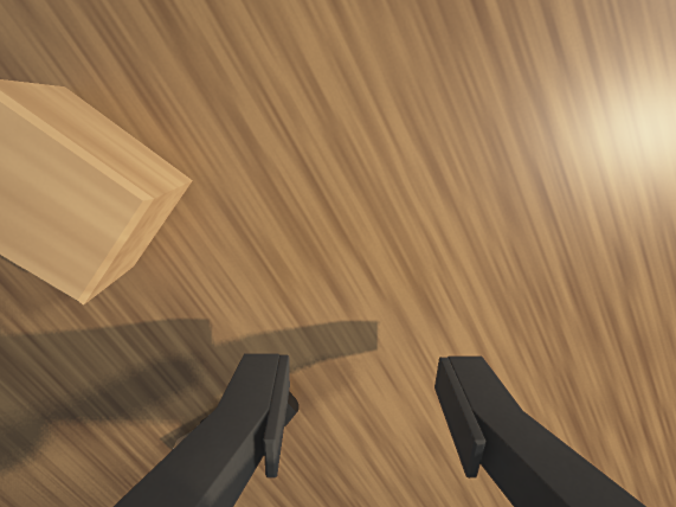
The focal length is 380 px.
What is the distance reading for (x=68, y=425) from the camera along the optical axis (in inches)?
5.19

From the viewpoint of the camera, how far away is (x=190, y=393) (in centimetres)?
12.9

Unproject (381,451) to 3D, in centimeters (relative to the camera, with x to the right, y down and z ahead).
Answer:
(1.6, 7.3, 14.0)

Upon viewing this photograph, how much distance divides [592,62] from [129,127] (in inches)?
4.72

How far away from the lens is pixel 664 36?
3.82 inches

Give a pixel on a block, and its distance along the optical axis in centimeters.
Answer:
[59,186], 7.9 centimeters

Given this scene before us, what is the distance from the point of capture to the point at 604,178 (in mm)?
109

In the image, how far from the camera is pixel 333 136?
10.3 cm

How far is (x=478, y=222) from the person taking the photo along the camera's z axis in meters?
0.112

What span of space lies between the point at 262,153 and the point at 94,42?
0.047 meters

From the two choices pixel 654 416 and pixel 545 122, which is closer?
pixel 545 122

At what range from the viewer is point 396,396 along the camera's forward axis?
13.2 centimetres

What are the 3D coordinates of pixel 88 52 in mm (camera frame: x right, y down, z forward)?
(-61, -49, 95)

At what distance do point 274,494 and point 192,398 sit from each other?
0.052 metres

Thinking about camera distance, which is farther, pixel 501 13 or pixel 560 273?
pixel 560 273

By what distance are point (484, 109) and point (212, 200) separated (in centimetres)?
7.7

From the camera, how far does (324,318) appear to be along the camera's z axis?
4.76 inches
